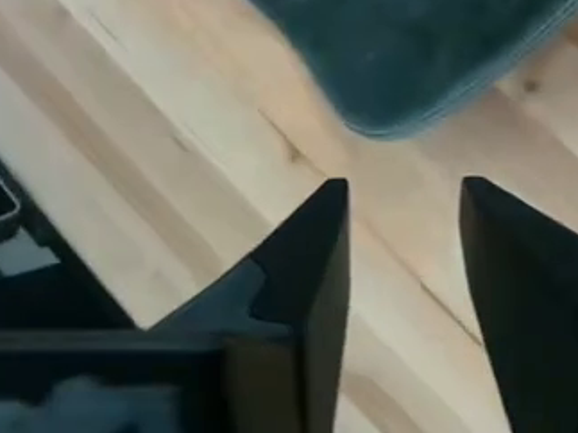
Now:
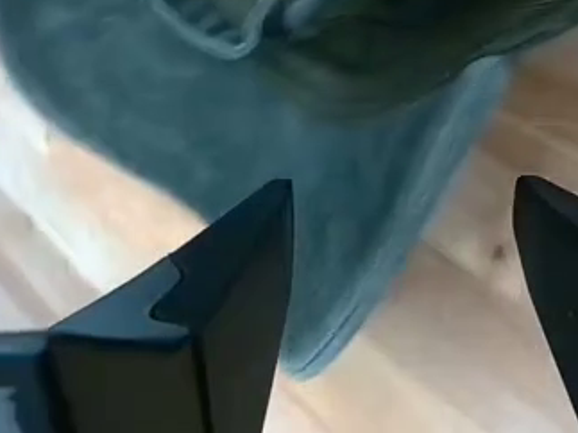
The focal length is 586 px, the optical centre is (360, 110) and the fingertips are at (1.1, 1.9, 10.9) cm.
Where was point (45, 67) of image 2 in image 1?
out of view
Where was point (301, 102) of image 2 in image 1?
out of view
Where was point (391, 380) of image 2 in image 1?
[417, 167]
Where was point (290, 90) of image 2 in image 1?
out of view
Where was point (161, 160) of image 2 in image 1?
out of view
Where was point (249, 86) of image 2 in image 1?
out of view
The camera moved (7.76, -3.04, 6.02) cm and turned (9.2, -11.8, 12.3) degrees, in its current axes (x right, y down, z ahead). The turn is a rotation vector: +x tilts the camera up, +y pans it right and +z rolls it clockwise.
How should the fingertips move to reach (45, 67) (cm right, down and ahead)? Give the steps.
In image 1: out of view, so can't triangulate
Estimated depth ≈ 19.7 cm
Right of the camera = (x - centre x) × depth / focal length = (45 - 360) × 19.7 / 586 = -10.6 cm
Down from the camera = (y - centre y) × depth / focal length = (67 - 110) × 19.7 / 586 = -1.4 cm
Offset = (right, down, depth) - fingertips = (-10.6, -1.4, 19.7) - (1.1, 1.9, 10.9) = (-11.7, -3.3, 8.8) cm
If I closed now, would that point be between the fingertips? no
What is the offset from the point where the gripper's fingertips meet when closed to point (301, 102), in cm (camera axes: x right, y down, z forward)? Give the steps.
In image 1: out of view, so can't triangulate
Estimated depth ≈ 16.3 cm
Right of the camera = (x - centre x) × depth / focal length = (301 - 360) × 16.3 / 586 = -1.6 cm
Down from the camera = (y - centre y) × depth / focal length = (102 - 110) × 16.3 / 586 = -0.2 cm
Offset = (right, down, depth) - fingertips = (-1.6, -0.2, 16.3) - (1.1, 1.9, 10.9) = (-2.7, -2.1, 5.4) cm
If I closed now, would that point be between the fingertips? no
